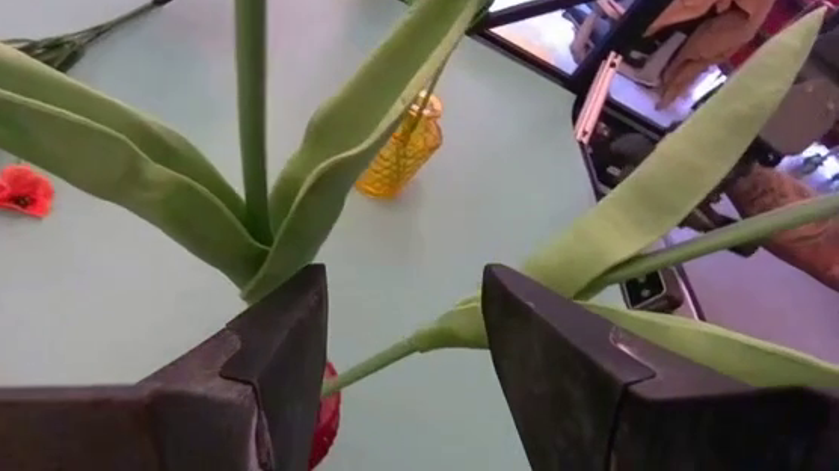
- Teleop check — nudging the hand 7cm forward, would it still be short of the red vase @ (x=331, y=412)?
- No
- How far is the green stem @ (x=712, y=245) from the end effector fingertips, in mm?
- 68mm
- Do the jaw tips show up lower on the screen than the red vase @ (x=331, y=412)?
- No
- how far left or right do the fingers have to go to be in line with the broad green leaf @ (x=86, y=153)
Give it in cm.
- 5.6cm to the left
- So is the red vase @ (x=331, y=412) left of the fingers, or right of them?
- Left
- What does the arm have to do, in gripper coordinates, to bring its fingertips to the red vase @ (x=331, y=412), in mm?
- 22mm to the left, 80mm down, 48mm forward
